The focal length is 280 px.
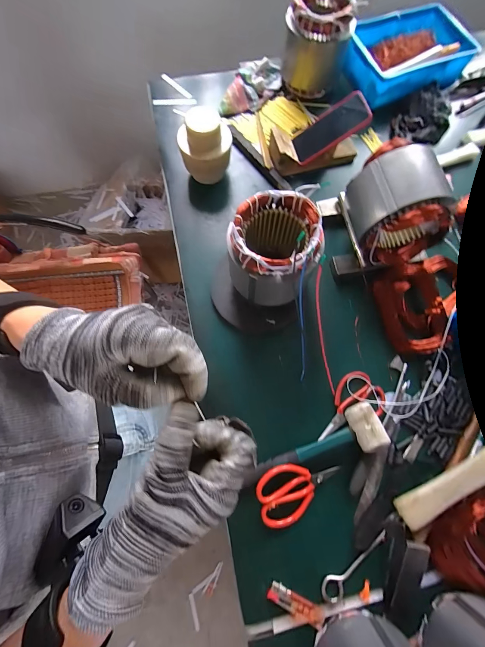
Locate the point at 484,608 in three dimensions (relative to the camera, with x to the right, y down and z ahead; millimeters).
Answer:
(324, 383, 379)

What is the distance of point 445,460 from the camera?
49.1cm

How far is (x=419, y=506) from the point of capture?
0.435m

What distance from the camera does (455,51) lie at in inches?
28.00

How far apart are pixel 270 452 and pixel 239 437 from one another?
1.061 ft

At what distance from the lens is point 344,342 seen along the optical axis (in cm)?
54.5

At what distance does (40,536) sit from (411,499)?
49.1cm

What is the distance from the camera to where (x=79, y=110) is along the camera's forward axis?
1226 mm

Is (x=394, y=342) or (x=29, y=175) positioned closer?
(x=394, y=342)

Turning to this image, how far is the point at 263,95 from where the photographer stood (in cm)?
74.3

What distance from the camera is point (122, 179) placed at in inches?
41.92

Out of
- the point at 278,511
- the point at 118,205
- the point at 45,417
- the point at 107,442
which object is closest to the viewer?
the point at 45,417

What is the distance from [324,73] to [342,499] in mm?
996

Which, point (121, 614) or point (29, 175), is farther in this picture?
point (29, 175)

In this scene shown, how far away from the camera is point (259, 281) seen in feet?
1.470

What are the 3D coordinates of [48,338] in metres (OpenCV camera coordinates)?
(-0.135, 0.011, 0.198)

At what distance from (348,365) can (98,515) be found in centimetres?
44.7

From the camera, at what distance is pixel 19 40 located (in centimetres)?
103.3

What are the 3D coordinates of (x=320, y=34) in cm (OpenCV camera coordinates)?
(17.6, -65.5, 64.1)

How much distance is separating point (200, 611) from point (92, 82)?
2.027 meters

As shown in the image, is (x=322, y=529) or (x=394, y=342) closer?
(x=322, y=529)

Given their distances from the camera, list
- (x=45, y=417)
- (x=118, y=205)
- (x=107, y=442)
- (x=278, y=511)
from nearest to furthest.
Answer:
(x=45, y=417) → (x=107, y=442) → (x=278, y=511) → (x=118, y=205)

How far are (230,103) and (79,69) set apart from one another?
0.829 metres
